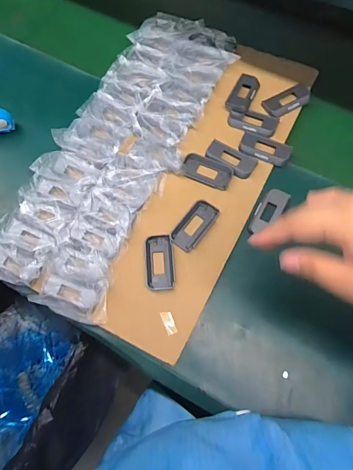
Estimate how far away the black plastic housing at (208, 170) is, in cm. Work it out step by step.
Opposite edges: (183, 162), (230, 181)
Actual size ~ 7.4 cm
Size in the image = sqrt((230 - 183)**2 + (181 - 162)**2) = 51 px
Focal length ~ 370 px
Distance from the camera = focal length * actual size / size in the image = 370 * 7.4 / 51 = 53.7 cm
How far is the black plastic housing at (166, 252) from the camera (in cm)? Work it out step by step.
Opposite edges: (159, 235), (162, 290)
Actual size ~ 7.6 cm
Size in the image = sqrt((162 - 159)**2 + (290 - 235)**2) = 55 px
Distance from the camera = focal length * actual size / size in the image = 370 * 7.6 / 55 = 51.1 cm
